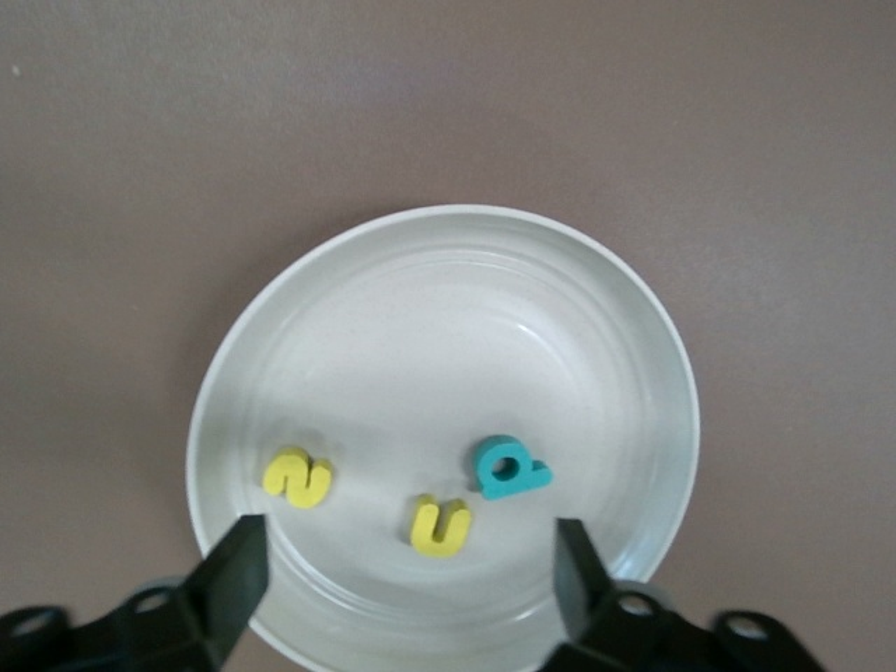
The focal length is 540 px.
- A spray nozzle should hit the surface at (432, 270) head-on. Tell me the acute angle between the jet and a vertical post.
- Approximately 18 deg.
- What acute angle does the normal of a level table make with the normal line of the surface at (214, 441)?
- Approximately 49 deg.
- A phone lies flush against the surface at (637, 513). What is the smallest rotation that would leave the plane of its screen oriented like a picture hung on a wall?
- Approximately 51 deg.
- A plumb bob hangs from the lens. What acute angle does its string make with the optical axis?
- Approximately 14 deg.
